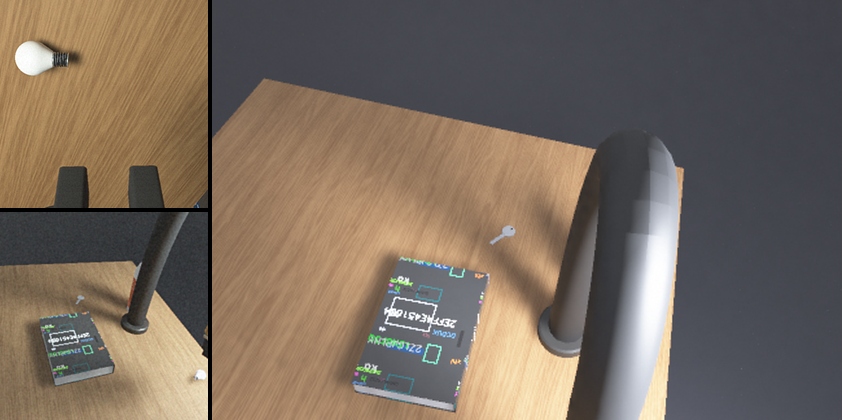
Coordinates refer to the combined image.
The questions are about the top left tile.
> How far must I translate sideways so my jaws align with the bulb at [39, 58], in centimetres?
left: 4.9 centimetres
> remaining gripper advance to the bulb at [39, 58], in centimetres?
11.5 centimetres
